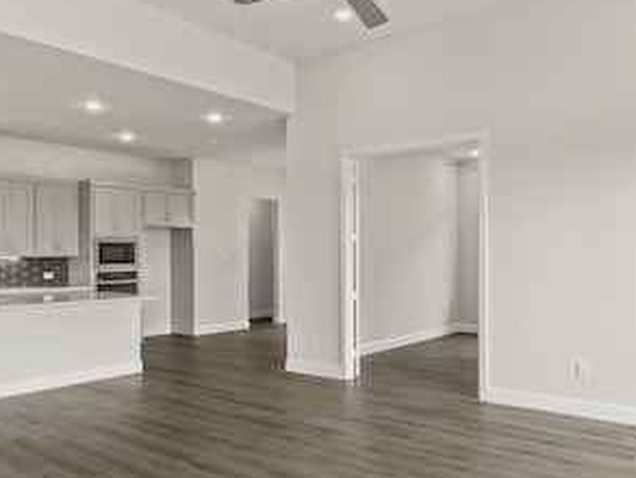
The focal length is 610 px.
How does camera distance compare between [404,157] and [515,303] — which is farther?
[404,157]

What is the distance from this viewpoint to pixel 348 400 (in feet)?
17.5

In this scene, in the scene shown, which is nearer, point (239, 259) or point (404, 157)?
point (404, 157)

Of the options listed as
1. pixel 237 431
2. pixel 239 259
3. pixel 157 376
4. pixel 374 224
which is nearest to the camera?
pixel 237 431

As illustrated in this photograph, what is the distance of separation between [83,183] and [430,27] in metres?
5.41

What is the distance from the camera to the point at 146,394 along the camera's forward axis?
224 inches

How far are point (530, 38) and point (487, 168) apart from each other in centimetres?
109

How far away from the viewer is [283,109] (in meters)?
6.47

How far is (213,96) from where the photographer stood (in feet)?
19.4

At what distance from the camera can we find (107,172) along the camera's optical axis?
31.0 ft

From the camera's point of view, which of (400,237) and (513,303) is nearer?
(513,303)

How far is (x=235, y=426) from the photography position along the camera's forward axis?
459 centimetres

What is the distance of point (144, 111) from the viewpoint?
656 centimetres

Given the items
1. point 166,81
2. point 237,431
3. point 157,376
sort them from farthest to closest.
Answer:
1. point 157,376
2. point 166,81
3. point 237,431

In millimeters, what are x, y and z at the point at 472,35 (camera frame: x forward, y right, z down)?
(5261, 1345, -1759)

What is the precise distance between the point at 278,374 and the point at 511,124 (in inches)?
135

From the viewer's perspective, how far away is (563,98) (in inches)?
187

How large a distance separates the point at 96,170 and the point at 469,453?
7.32 metres

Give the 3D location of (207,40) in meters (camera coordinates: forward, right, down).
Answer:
(5.66, -1.00, -1.82)

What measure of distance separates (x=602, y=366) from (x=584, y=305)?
47 cm

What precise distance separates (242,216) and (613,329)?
23.1ft

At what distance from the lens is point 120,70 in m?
5.06

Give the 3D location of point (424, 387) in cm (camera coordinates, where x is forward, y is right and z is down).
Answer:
(577, 102, 141)
